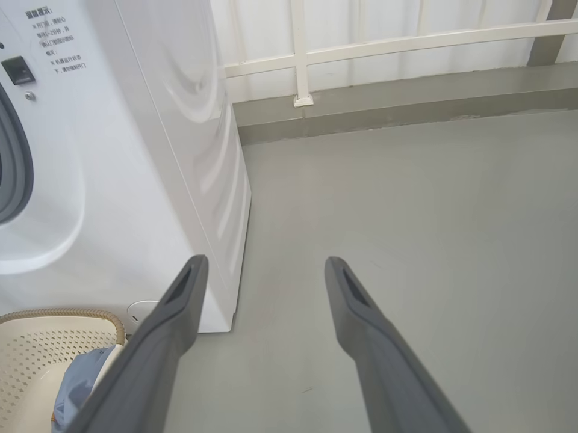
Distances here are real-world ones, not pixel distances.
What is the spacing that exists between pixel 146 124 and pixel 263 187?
1.811ft

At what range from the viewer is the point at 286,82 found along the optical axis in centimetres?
102.7

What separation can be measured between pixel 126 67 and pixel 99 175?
0.358 feet

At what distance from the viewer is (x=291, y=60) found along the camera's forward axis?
92.1cm

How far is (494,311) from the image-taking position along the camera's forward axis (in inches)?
19.09

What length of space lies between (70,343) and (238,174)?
1.474ft

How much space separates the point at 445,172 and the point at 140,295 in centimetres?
73.8

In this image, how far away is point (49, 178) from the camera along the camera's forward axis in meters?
0.30

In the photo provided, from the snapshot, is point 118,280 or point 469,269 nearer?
point 118,280

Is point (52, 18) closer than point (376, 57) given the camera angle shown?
Yes

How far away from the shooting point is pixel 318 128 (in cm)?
97.6

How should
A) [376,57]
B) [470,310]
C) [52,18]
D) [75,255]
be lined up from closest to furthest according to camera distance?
[52,18]
[75,255]
[470,310]
[376,57]

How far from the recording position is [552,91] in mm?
906

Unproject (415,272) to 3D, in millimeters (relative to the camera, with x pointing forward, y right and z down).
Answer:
(556, 227, 101)

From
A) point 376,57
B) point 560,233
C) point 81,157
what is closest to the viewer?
point 81,157

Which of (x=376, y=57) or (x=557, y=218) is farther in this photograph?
(x=376, y=57)

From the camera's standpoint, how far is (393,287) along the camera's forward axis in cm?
53.6

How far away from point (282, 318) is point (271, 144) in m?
0.64

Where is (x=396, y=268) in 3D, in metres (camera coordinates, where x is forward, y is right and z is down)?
(0.566, 0.198, 0.097)

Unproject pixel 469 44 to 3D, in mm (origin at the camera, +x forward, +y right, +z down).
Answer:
(993, 586, -563)

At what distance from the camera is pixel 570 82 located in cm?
92.4

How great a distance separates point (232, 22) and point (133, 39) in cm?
77.4

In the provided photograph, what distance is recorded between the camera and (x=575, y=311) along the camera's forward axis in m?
0.47
